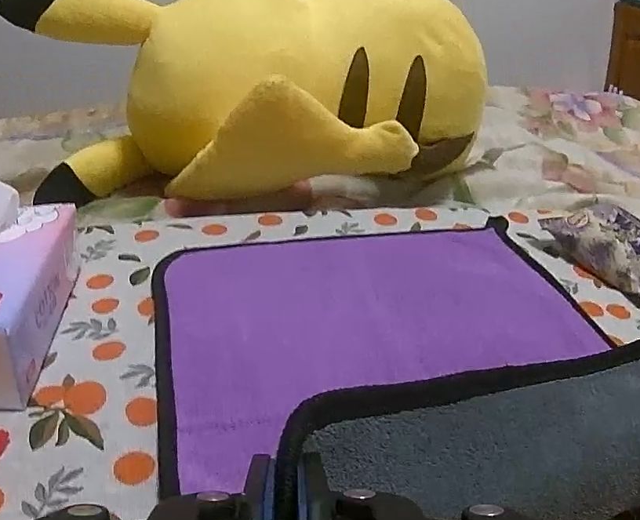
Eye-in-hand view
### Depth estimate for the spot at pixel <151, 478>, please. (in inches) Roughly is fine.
The camera is 10 inches from the spot at pixel <151, 478>.

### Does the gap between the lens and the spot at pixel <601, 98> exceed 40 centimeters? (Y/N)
Y.

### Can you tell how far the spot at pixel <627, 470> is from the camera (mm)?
The camera is 204 millimeters from the spot at pixel <627, 470>.

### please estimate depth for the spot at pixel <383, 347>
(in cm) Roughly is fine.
Roughly 35 centimeters from the viewpoint.

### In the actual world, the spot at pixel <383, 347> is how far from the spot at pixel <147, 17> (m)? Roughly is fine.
Around 0.41 meters.

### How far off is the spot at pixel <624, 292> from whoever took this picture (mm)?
About 433 millimeters from the camera.

